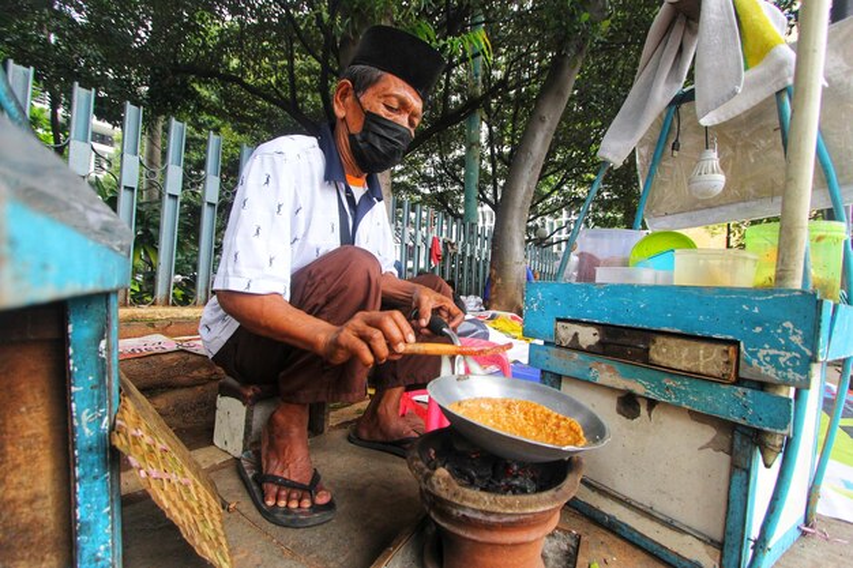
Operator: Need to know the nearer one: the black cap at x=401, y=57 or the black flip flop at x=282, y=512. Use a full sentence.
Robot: Between the black cap at x=401, y=57 and the black flip flop at x=282, y=512, the one more in the foreground is the black flip flop.
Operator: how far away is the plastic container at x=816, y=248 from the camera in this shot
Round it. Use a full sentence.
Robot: The scene depth at the plastic container at x=816, y=248 is 35 in.
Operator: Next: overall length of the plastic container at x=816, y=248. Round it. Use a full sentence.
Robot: The estimated length of the plastic container at x=816, y=248 is 7 in.
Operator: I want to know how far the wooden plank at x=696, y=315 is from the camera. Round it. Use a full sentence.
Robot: The camera's distance to the wooden plank at x=696, y=315 comes out to 32 in.
